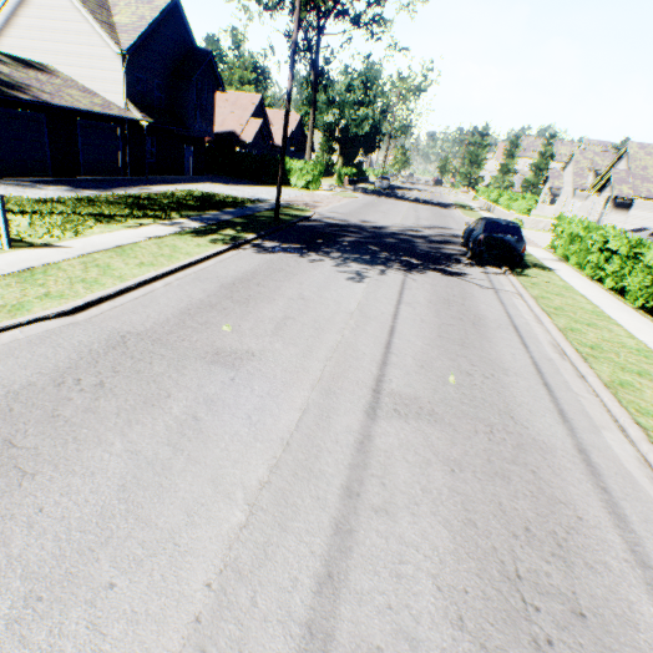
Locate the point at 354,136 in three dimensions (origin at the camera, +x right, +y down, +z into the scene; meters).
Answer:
(3.59, -25.03, 53.26)

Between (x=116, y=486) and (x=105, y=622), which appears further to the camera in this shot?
(x=116, y=486)

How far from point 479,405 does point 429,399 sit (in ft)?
2.47

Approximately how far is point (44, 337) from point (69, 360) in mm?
873

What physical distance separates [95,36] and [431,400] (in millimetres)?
29342

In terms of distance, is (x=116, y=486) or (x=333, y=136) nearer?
(x=116, y=486)

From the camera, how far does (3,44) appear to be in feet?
80.3

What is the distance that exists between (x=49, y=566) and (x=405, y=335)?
6.52m

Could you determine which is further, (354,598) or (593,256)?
(593,256)

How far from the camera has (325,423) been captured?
4941 millimetres

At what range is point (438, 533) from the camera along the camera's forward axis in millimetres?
3688

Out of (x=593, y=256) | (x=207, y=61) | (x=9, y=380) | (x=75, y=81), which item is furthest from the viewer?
(x=207, y=61)

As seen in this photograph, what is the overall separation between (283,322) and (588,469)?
16.9ft

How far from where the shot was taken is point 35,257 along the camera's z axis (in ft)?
28.0

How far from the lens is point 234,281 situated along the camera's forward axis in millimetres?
9504

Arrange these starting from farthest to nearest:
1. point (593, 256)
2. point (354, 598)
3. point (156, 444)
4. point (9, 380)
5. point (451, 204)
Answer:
point (451, 204), point (593, 256), point (9, 380), point (156, 444), point (354, 598)

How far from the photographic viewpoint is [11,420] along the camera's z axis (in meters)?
4.04

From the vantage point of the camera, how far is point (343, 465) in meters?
4.30

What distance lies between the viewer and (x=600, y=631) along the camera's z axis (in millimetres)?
3130

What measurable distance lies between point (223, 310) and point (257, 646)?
588 centimetres

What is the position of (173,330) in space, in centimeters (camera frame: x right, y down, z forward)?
(-259, 8, 660)

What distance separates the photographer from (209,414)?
4710 mm

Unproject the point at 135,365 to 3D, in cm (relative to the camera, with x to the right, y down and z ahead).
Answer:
(-267, 55, 539)
